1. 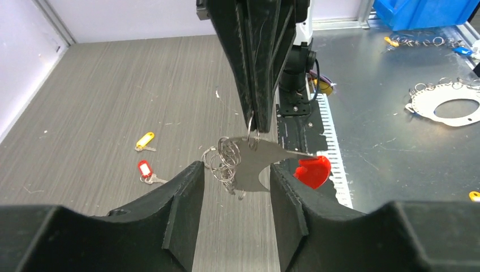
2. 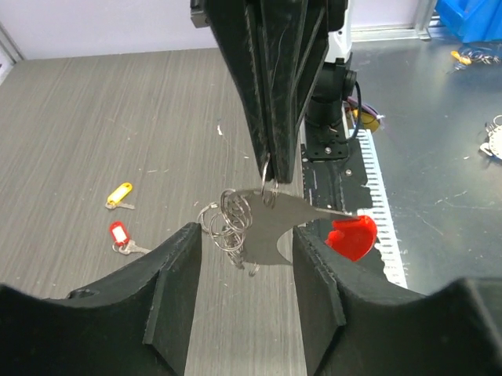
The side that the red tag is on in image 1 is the left.
